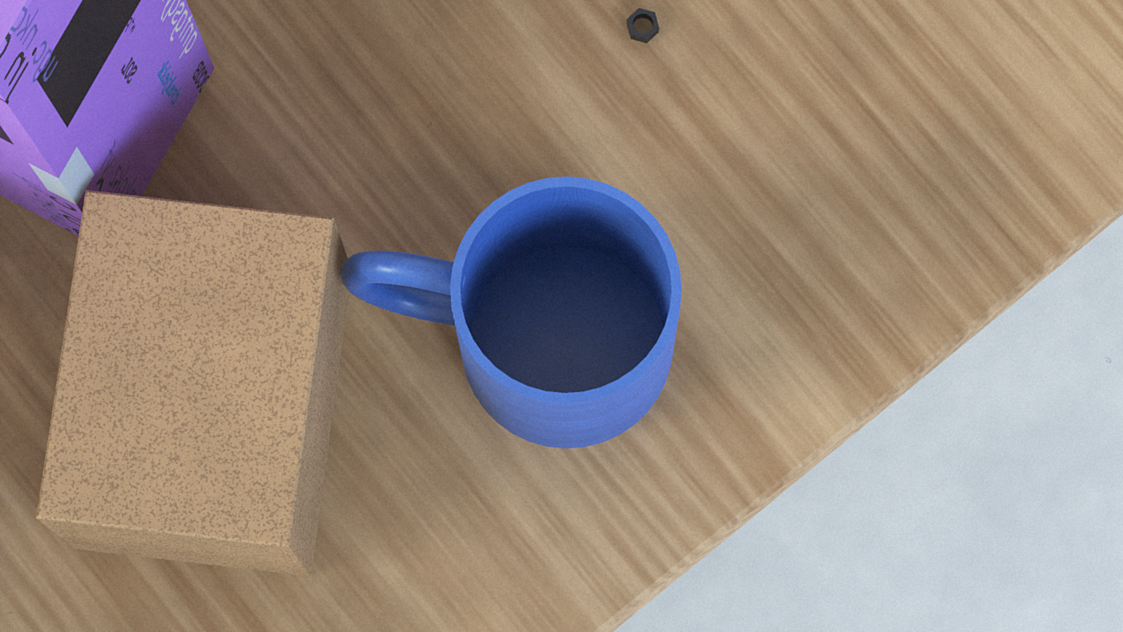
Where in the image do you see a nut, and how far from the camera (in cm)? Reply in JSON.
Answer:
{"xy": [642, 14], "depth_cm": 100.2}

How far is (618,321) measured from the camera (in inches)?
38.62

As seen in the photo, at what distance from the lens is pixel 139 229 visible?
36.03 inches

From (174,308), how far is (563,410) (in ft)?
0.394

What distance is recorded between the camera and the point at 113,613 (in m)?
0.967

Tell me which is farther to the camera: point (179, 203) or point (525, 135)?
point (525, 135)

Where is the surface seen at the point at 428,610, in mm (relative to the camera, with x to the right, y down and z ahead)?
(-42, 94, 967)

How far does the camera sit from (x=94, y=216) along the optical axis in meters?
0.916

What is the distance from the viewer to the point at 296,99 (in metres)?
1.001

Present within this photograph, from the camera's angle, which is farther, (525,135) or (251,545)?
(525,135)

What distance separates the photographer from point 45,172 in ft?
2.934

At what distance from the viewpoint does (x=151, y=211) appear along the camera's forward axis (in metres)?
0.916

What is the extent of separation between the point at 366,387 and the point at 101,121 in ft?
0.436

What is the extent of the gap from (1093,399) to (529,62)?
29.13 inches

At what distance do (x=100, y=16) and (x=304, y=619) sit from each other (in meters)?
0.218

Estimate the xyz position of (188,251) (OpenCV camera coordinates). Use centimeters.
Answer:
(-11.2, -1.9, 91.4)

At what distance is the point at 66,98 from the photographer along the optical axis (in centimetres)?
86.2
